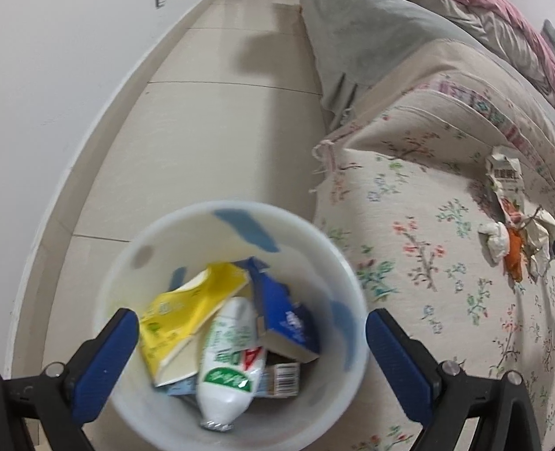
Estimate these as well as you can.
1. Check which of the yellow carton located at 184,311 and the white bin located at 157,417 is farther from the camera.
The yellow carton.
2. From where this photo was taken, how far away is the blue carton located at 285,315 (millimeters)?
Approx. 191 millimeters.
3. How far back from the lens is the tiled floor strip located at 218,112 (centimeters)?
Approx. 70.8 centimeters.
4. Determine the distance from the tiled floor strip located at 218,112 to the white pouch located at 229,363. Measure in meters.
Approx. 0.683 meters.
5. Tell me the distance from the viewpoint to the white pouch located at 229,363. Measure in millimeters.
Approx. 193 millimeters.
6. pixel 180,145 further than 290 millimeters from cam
Yes.
